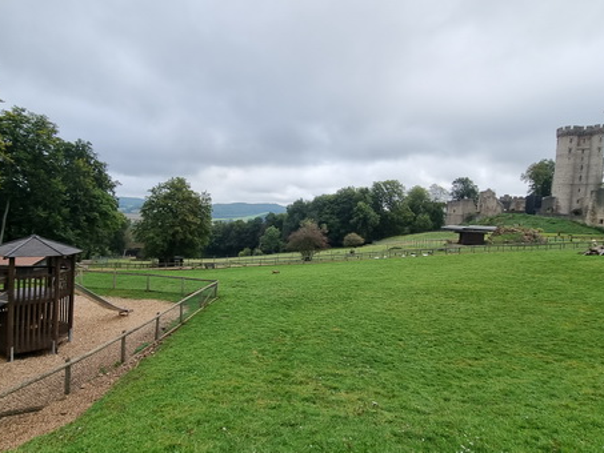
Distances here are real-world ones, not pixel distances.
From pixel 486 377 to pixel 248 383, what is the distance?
517cm

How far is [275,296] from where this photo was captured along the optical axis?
49.6ft

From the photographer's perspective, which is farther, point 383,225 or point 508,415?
point 383,225

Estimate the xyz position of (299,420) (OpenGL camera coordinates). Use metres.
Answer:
(-0.07, -3.17, -5.54)

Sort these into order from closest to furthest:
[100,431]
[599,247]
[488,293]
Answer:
1. [100,431]
2. [488,293]
3. [599,247]

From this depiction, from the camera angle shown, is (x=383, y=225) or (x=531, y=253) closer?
(x=531, y=253)

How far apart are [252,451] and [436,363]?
5.42m

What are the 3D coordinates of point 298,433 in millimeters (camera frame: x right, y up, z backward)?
(-82, -3167, -5168)

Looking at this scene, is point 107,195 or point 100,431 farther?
point 107,195

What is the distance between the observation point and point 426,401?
6454mm

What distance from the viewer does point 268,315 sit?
12.3 metres

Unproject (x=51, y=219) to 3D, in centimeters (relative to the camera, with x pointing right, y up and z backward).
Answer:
(-2100, 60, -2668)

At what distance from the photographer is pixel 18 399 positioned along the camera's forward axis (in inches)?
258

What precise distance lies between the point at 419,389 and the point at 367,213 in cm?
6544

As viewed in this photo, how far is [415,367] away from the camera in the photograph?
26.7 ft

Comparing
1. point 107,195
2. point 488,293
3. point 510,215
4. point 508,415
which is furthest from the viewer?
point 510,215

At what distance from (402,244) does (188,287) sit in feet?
119

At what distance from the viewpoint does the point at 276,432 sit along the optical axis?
5.19m

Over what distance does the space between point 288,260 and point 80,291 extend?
71.4 ft

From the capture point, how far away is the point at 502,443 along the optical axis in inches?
203

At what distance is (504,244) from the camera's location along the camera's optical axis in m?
32.4

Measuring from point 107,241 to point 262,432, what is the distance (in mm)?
37991

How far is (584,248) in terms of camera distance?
29053 millimetres
